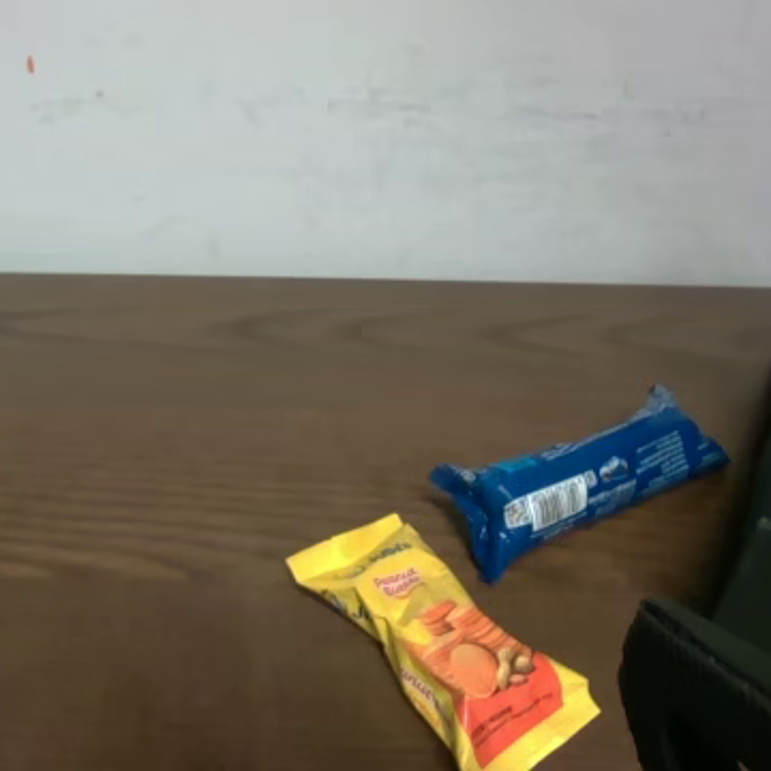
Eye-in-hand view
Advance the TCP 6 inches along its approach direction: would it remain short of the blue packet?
yes
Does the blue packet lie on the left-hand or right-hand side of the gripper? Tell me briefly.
Right, I think.
